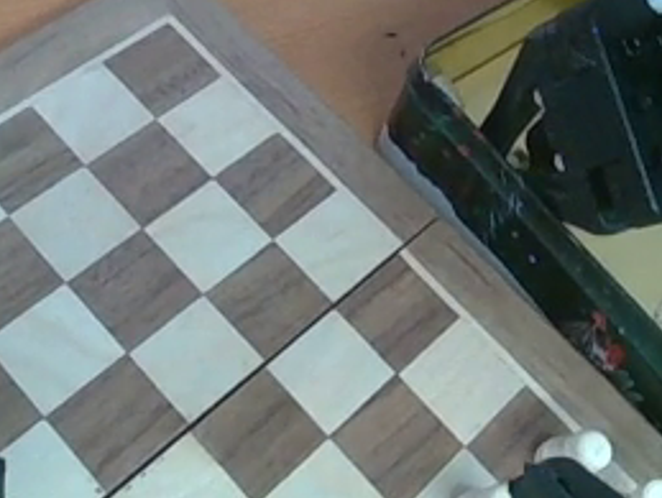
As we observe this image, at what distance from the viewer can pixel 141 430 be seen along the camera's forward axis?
291 millimetres

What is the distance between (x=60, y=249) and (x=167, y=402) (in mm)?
59

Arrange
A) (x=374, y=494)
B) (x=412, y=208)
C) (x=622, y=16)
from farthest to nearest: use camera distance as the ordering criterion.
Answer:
1. (x=412, y=208)
2. (x=374, y=494)
3. (x=622, y=16)

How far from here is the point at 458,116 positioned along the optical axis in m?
0.325

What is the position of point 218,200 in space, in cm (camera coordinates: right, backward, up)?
(-3.8, -33.0, 1.6)

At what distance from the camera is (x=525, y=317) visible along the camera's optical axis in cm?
33.8

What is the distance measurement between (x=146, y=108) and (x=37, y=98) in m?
0.038

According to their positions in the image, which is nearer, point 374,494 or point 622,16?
point 622,16

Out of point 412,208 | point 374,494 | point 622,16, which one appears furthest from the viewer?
point 412,208

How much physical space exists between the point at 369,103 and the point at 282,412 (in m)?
0.141

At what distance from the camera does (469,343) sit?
1.078ft

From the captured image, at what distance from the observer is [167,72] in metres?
0.348

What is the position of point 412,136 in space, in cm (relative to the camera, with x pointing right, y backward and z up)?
(2.8, -34.7, 3.9)

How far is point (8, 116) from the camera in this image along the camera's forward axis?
32.6 cm

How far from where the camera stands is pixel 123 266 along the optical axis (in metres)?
0.312

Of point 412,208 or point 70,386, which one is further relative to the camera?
point 412,208

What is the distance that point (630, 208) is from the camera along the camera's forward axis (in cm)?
27.9

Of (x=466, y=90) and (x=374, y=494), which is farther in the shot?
(x=466, y=90)

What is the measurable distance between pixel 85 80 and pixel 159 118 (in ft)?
0.097

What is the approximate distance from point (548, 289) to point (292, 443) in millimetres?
101

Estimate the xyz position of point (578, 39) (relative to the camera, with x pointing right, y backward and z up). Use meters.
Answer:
(0.068, -0.276, 0.058)

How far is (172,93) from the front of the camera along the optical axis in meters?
0.344

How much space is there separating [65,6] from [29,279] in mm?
130
